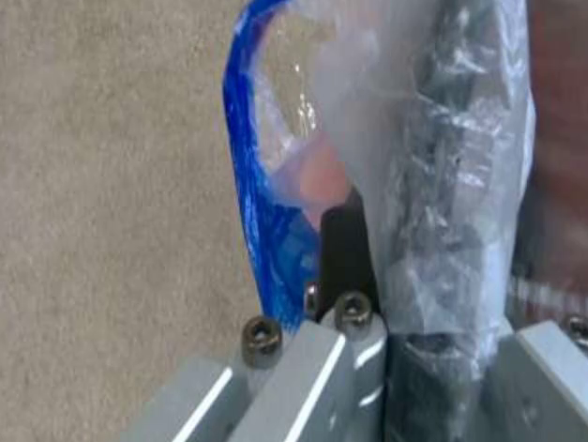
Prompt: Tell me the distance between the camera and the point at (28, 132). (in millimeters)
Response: Seen from the camera, the point at (28, 132) lies at a depth of 393 millimeters.

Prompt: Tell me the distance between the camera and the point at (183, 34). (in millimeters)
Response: Seen from the camera, the point at (183, 34) lies at a depth of 426 millimeters.

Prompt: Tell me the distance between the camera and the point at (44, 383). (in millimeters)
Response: Seen from the camera, the point at (44, 383) lies at a depth of 385 millimeters.

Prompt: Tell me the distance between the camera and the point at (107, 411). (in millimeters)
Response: Seen from the camera, the point at (107, 411) lies at a depth of 394 millimeters.

